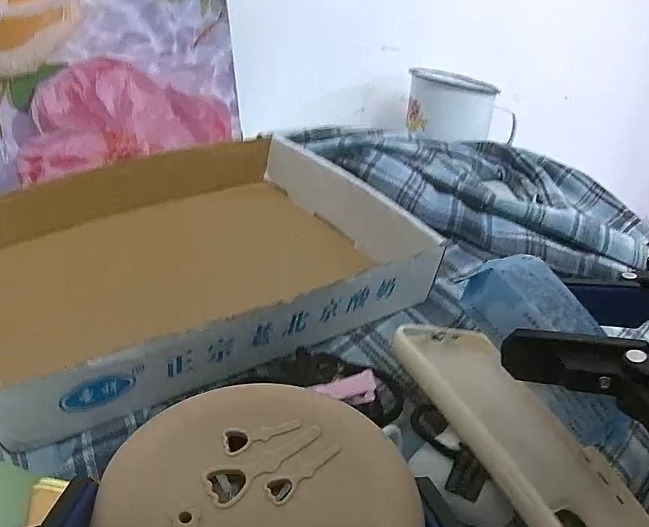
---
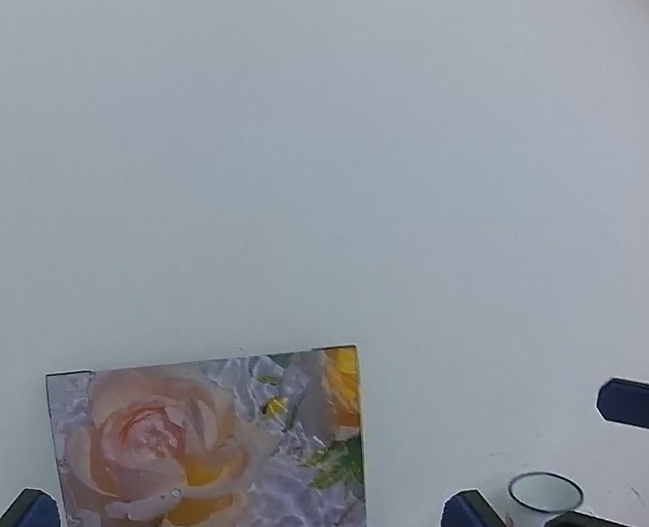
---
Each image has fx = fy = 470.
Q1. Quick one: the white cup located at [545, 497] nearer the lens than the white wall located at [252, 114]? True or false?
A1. False.

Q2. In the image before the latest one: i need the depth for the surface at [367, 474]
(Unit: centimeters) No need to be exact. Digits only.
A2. 9

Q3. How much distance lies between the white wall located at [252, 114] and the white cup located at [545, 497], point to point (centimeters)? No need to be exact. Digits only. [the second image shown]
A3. 57

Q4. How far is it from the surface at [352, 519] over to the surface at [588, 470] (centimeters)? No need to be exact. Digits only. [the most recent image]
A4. 53

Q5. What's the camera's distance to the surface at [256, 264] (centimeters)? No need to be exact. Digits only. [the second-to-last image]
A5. 28

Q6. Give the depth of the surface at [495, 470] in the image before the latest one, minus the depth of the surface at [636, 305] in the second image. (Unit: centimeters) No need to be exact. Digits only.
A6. -57

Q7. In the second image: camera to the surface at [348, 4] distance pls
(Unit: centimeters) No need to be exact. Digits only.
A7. 47

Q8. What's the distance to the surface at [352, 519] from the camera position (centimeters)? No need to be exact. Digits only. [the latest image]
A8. 41

